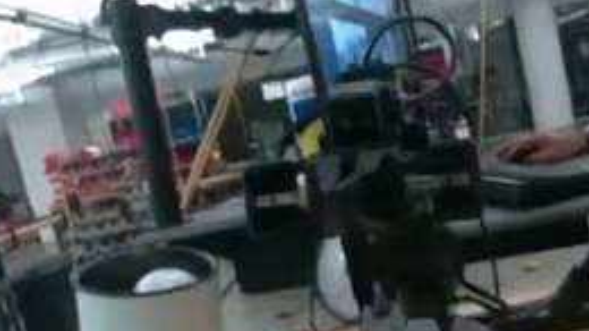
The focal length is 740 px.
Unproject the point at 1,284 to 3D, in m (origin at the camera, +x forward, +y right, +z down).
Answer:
(4.084, -1.556, 0.646)

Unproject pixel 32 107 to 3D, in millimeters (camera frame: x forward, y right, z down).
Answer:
(4797, -1601, -347)

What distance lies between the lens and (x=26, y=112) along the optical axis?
4793 mm

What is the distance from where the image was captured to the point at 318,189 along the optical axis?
0.533 metres

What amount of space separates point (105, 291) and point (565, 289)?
1.487ft

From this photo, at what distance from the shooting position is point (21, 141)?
479.0 cm

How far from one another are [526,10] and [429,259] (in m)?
3.888

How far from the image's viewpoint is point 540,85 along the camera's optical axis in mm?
4272

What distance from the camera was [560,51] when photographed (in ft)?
13.883

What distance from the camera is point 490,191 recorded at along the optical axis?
3.678 ft

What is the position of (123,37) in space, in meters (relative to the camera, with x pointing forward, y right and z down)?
(1.252, -0.273, -0.205)

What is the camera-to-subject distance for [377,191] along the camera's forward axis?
1.732ft

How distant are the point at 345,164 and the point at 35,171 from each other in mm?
4575

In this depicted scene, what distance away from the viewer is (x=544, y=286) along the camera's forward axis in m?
0.807

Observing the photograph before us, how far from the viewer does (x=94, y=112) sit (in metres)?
4.826
